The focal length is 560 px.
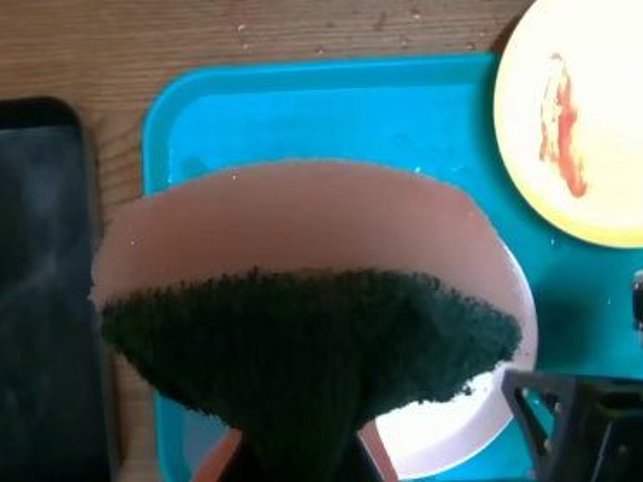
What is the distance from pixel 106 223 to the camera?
383 millimetres

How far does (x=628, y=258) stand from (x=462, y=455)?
17.8 centimetres

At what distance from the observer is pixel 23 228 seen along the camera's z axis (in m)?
0.378

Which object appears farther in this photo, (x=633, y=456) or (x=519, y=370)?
(x=519, y=370)

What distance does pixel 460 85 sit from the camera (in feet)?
1.285

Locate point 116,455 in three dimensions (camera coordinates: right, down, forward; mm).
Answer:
(-135, 141, 362)

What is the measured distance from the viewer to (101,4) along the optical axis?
38.5 centimetres

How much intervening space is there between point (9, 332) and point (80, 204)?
0.101 m

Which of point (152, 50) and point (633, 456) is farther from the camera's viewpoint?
point (152, 50)

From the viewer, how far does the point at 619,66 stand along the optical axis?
1.249 ft

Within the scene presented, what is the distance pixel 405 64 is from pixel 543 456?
253mm

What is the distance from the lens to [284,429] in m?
0.069

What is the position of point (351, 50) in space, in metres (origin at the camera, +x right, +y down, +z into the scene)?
(0.021, -0.132, 0.392)

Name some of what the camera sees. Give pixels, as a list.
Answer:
- sponge (306, 303)

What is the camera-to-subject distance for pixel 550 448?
290 millimetres

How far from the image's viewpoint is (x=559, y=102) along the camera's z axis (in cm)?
38.0

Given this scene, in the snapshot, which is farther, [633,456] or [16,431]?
[16,431]

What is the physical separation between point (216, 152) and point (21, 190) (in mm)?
138
